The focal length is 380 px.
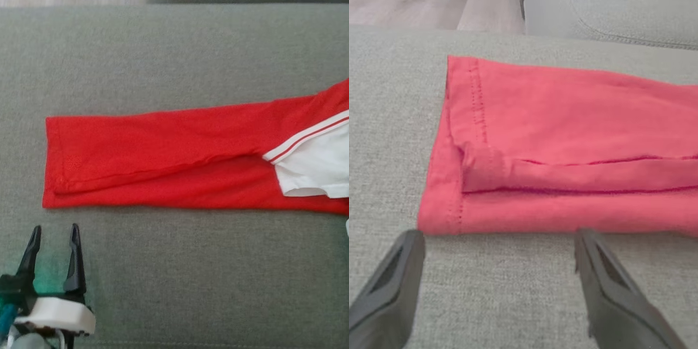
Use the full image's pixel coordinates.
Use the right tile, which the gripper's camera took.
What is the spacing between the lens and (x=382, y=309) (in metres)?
0.074

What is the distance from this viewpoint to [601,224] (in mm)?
156

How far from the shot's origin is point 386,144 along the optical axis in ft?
0.629

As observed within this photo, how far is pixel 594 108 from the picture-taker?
0.216m

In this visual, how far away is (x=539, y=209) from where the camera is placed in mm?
156

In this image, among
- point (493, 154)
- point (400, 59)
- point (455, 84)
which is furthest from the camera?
point (400, 59)

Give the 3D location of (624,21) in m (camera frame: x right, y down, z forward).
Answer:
(0.145, -0.220, 0.578)

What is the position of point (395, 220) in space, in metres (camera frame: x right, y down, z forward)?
(-0.053, 0.019, 0.153)

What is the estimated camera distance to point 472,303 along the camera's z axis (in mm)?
129

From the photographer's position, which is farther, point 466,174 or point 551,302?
point 466,174

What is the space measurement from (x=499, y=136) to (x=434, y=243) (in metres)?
0.069

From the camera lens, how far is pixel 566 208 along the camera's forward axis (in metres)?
0.157

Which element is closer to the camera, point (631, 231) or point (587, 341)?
point (587, 341)

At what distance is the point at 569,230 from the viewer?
15.7 centimetres

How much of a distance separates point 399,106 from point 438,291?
13.1 cm

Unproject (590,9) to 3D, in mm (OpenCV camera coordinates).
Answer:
(105, -259, 630)

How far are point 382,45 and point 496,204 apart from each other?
0.218m

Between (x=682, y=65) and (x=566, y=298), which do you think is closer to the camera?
(x=566, y=298)

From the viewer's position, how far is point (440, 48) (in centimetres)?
30.9

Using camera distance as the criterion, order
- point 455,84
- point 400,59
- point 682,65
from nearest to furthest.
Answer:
point 455,84 → point 400,59 → point 682,65

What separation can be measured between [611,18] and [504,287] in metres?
0.544

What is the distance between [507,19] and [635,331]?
1.766 m

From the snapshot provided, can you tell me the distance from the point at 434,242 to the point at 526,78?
12.2cm
